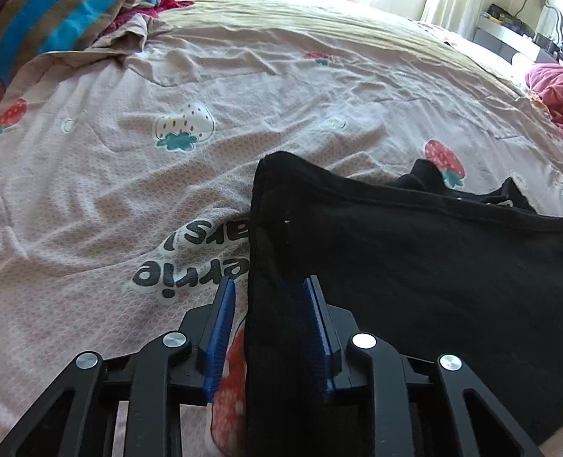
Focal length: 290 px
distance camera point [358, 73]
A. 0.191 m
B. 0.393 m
B
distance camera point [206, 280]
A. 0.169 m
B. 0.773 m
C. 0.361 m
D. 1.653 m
A
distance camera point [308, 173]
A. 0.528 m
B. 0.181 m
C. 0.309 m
B
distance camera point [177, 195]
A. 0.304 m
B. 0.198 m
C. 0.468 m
B
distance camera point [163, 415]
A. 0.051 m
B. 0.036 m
A
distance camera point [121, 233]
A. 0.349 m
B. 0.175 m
B
